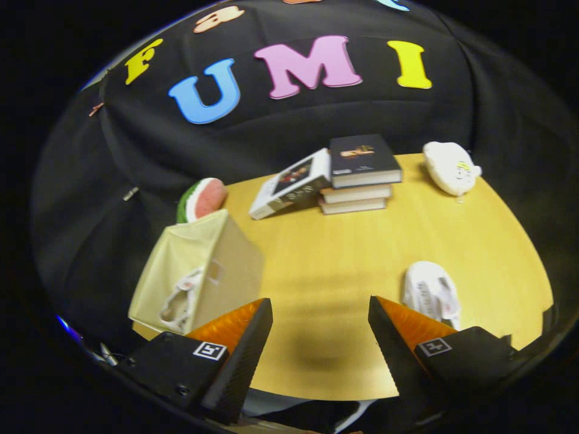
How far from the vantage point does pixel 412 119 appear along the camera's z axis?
0.615 meters

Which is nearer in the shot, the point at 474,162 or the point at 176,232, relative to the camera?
the point at 176,232

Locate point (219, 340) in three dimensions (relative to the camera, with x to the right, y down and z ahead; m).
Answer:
(-0.041, 0.074, 0.082)

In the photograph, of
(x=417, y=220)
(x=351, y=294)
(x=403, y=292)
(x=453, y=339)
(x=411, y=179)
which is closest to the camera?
(x=453, y=339)

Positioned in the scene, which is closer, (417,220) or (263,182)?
(417,220)

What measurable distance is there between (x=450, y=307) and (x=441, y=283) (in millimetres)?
64

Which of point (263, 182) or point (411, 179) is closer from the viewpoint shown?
point (411, 179)

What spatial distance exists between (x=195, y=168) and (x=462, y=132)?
4.350ft

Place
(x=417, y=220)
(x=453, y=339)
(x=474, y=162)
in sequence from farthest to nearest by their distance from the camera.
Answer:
1. (x=474, y=162)
2. (x=417, y=220)
3. (x=453, y=339)

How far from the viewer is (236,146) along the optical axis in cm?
78.2

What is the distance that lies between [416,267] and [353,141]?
0.483 metres

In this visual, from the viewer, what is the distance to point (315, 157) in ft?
1.858

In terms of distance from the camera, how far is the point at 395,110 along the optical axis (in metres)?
0.603

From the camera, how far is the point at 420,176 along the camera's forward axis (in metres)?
0.507

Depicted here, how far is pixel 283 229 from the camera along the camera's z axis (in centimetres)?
52.8

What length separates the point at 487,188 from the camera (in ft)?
1.187

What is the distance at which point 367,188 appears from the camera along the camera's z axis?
1.431 feet

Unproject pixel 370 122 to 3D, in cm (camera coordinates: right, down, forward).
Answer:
(30.4, -44.2, 66.1)

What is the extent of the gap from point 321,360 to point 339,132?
82.8 centimetres

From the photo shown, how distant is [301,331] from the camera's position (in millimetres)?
305

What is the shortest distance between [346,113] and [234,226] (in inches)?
25.27

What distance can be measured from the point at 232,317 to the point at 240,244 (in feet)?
0.881

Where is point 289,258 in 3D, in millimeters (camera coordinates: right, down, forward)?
(-1, 110, 447)
